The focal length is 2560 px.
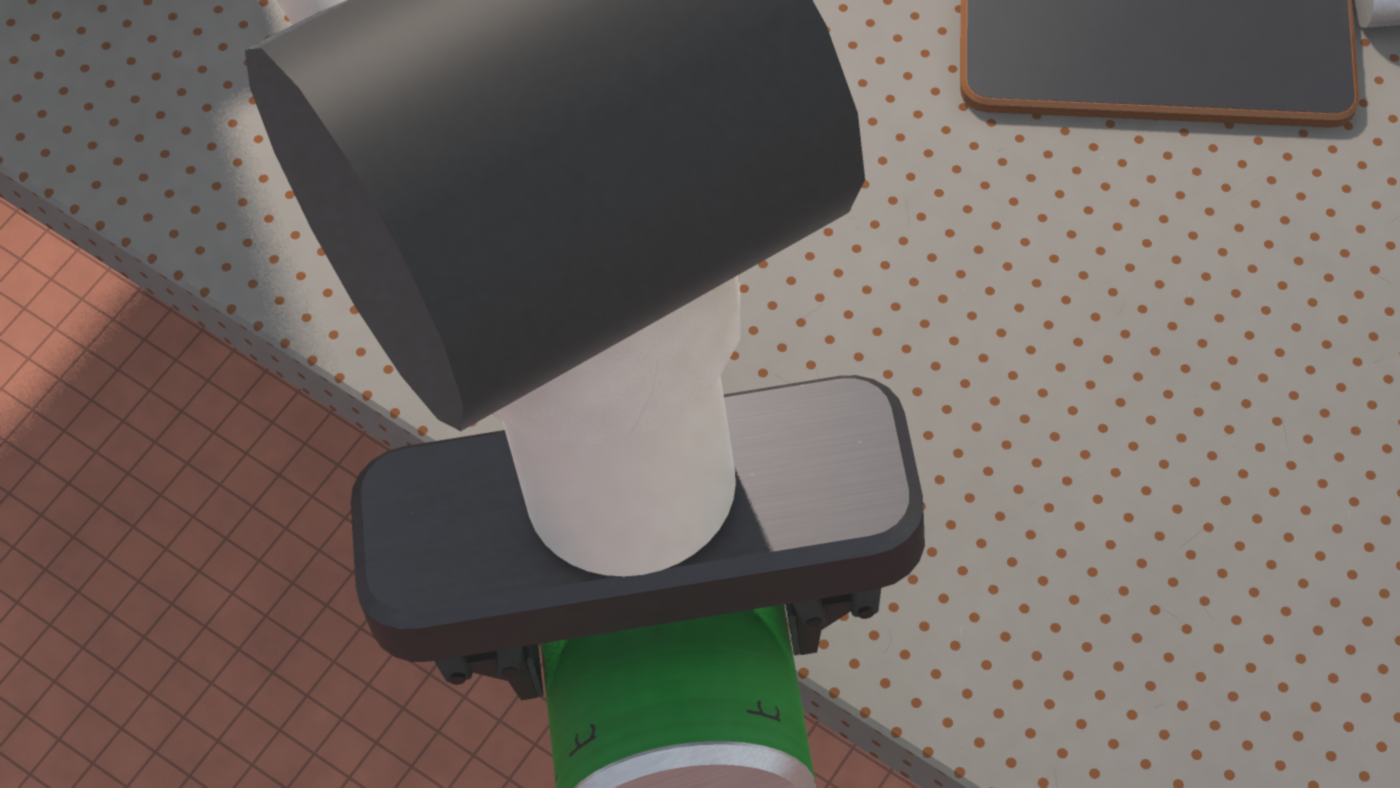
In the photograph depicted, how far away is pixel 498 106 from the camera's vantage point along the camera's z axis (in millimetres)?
519

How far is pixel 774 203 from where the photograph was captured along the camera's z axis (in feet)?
1.808

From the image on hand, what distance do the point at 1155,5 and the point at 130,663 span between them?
2.893 ft

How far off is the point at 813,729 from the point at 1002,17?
711 mm

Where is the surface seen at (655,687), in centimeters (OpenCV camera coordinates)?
(-1.2, 8.2, 71.3)

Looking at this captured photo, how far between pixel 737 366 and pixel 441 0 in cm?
37.7

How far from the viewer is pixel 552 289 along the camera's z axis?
530mm

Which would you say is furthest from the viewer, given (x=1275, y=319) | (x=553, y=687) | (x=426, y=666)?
(x=426, y=666)

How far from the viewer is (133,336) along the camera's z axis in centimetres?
169.3

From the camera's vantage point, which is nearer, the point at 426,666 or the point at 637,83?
the point at 637,83

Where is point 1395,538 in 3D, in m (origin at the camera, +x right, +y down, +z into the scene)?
(0.236, 0.049, 0.866)

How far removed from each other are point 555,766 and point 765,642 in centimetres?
7.0

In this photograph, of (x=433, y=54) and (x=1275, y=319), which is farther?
(x=1275, y=319)

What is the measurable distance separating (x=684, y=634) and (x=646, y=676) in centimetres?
1.7

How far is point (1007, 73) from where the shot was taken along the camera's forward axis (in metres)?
0.940

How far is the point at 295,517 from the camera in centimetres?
163.4

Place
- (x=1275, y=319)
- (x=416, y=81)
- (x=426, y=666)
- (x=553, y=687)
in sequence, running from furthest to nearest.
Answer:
1. (x=426, y=666)
2. (x=1275, y=319)
3. (x=553, y=687)
4. (x=416, y=81)

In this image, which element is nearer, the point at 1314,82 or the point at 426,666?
the point at 1314,82

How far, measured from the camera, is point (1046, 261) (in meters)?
0.914

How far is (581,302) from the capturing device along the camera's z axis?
1.763 feet

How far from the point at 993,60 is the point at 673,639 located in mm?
315

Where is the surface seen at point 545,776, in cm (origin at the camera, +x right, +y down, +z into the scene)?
(-9.4, 23.3, 155.8)

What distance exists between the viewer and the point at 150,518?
5.361 feet
